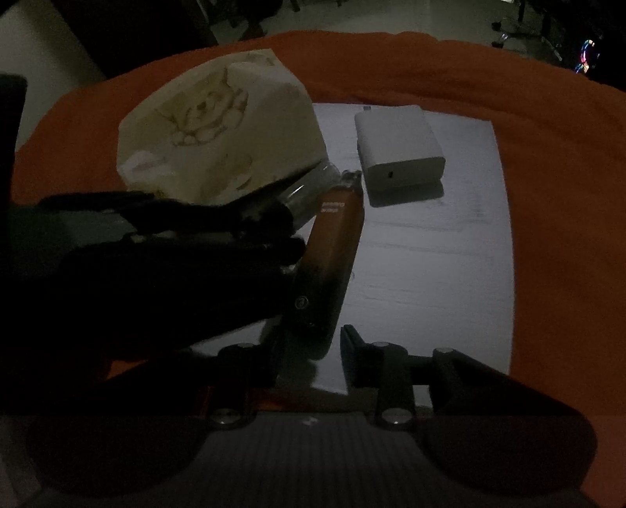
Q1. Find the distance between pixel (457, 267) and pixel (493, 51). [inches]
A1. about 14.8 in

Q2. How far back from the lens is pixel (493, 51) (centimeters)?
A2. about 27.7 cm

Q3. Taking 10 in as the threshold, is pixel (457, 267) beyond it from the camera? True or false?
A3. false

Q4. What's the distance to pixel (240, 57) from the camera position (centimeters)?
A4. about 14.8 cm

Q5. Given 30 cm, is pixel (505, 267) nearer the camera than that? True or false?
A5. true

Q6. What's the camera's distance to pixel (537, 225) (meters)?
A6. about 0.189 m

